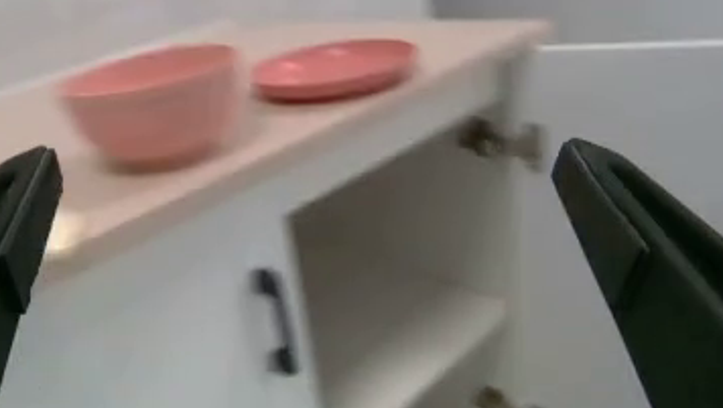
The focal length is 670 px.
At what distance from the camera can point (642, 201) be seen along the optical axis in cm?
11.9

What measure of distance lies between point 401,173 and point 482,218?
125 mm

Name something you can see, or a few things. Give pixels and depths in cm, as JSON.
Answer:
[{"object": "bowl", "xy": [151, 104], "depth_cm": 48.1}]

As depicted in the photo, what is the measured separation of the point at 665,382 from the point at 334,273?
39.55 inches

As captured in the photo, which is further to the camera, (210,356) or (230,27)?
(230,27)

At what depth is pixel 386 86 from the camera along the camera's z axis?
681 millimetres

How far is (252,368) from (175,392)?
8.1 cm

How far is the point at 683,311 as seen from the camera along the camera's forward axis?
0.10 m

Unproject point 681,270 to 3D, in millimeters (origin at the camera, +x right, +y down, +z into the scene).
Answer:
(44, 10, 102)

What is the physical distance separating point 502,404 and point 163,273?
66.1cm

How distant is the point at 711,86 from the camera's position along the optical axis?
727 mm

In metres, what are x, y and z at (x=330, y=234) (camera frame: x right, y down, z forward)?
(-0.054, 0.049, 1.061)

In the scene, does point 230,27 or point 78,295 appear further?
point 230,27

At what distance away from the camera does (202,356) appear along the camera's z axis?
0.54 m

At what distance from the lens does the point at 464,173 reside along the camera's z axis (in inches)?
35.19

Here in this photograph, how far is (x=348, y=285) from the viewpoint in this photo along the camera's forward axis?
3.504ft

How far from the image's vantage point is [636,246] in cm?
11.0

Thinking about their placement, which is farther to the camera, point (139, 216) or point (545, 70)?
point (545, 70)
